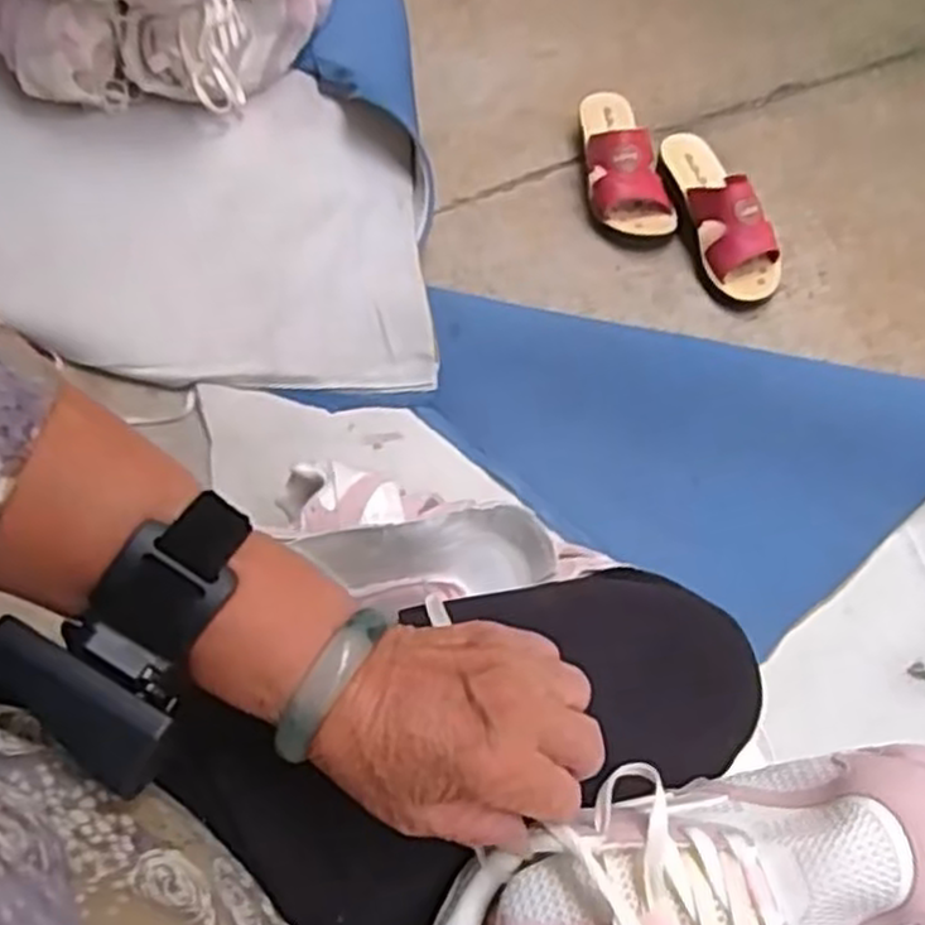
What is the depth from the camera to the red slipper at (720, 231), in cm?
104.9
